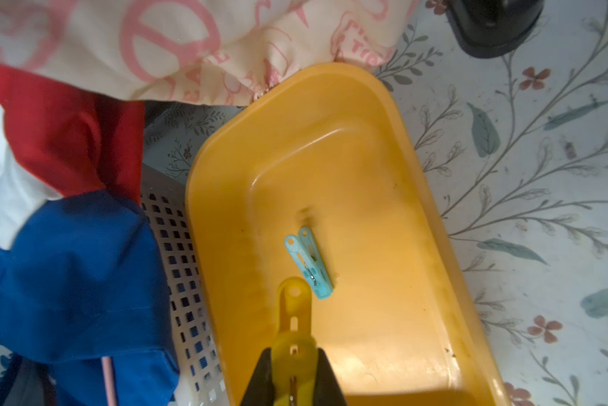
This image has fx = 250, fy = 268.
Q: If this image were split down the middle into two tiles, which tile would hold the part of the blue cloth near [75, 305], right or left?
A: left
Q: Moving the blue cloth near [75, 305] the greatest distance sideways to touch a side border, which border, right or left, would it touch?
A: right
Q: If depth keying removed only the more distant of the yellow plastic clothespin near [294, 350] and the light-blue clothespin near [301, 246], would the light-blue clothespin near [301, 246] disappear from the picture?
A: yes
